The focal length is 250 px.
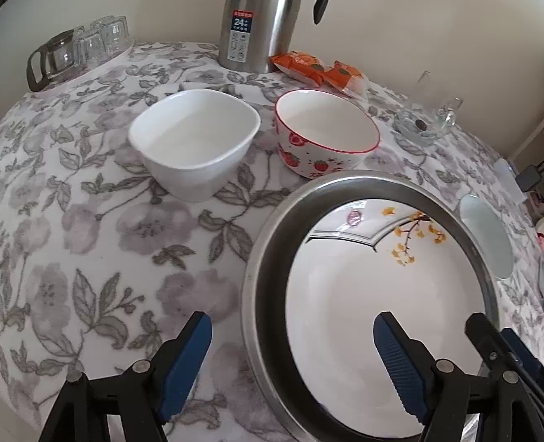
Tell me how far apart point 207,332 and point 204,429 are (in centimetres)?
10.7

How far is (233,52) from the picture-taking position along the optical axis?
36.2 centimetres

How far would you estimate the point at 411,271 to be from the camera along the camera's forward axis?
19.1 cm

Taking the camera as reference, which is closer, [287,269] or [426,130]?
[287,269]

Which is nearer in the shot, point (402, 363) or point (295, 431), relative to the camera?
point (402, 363)

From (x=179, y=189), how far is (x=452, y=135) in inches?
21.49

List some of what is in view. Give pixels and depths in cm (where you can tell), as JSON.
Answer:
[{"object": "pale blue bowl", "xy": [485, 236], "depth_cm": 24.3}, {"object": "steel thermos jug", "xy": [258, 15]}, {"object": "strawberry-patterned bowl", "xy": [324, 129], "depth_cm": 30.3}, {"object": "white square bowl", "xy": [192, 137], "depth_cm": 27.1}, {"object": "round steel dish", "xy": [258, 278], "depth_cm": 14.3}]

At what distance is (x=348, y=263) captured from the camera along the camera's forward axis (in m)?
0.185

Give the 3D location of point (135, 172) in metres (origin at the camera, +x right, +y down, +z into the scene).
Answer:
(-0.147, -0.055, 0.241)

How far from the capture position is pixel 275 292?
5.55 inches

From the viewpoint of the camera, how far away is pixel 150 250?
0.200m

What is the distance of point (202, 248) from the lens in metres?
0.209

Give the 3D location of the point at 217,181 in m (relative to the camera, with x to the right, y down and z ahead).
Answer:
(-0.048, -0.035, 0.216)

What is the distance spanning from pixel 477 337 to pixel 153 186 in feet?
0.979

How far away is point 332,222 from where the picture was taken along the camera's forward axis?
18.0cm

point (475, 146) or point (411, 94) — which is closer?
point (411, 94)

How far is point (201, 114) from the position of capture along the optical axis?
0.248 metres

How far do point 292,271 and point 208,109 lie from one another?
19.4cm
